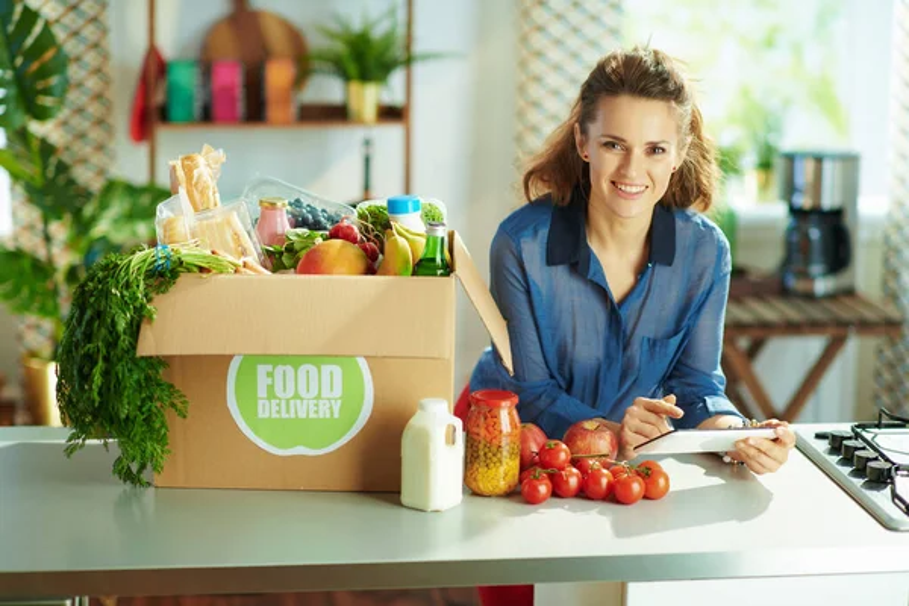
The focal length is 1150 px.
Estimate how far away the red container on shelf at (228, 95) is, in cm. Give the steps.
Edges: (226, 60), (226, 123)
Actual size ≈ 24.3 cm
Size in pixels = 123 - 60 = 63 px
Depth = focal length · actual size / size in pixels = 1150 · 24.3 / 63 = 443.6 cm
